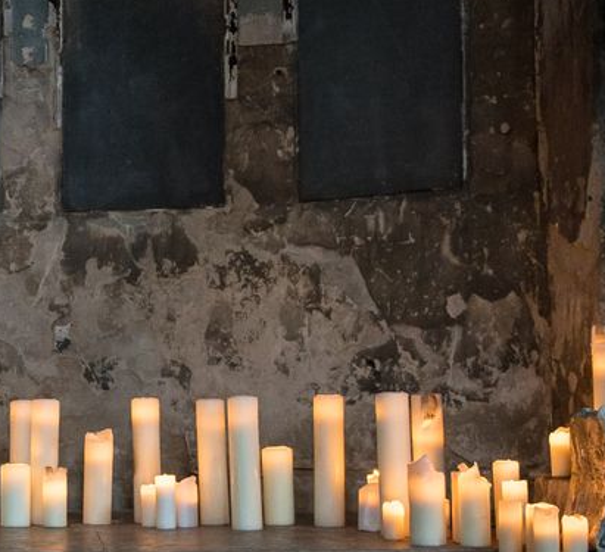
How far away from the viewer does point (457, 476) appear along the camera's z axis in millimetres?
3764

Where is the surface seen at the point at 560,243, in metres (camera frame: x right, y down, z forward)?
(0.87, -0.11, 4.49)

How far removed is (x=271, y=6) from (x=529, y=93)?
115 cm

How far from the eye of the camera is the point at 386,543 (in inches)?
145

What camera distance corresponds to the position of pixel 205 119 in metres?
5.33

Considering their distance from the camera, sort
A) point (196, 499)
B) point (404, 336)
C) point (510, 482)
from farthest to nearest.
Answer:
point (404, 336) > point (196, 499) > point (510, 482)

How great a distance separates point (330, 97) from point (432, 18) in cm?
49

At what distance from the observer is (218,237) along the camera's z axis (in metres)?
5.23

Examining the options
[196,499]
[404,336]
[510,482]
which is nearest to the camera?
[510,482]

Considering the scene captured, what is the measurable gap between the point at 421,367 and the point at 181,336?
98 cm

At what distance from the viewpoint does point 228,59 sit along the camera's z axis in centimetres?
532

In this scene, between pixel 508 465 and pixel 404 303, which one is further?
pixel 404 303

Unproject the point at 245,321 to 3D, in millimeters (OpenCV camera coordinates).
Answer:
(-228, 181, 5161)

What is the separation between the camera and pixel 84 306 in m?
5.22

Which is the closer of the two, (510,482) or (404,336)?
(510,482)

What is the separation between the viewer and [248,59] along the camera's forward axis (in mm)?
5303

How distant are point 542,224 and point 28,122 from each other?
83.9 inches

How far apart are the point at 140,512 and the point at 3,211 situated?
164 cm

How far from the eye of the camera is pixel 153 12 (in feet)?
17.7

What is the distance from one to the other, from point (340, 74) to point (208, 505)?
1881 mm

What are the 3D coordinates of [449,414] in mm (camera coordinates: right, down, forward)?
(543, 512, 4836)

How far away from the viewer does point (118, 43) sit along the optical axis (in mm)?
5414
